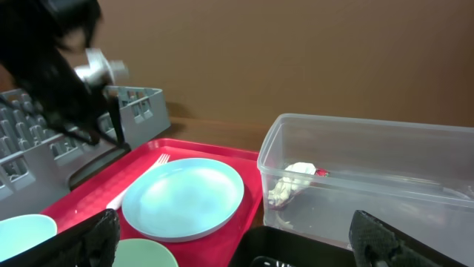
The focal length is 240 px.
Cam view up-or-down from the tool axis for the pale blue-green bowl at pixel x=27, y=230 ... Down
side shift to align with the pale blue-green bowl at pixel x=27, y=230 ... Left 10 inches
the pale blue-green bowl at pixel x=27, y=230 forward separation from the gripper tips along the tool axis ... 6 inches
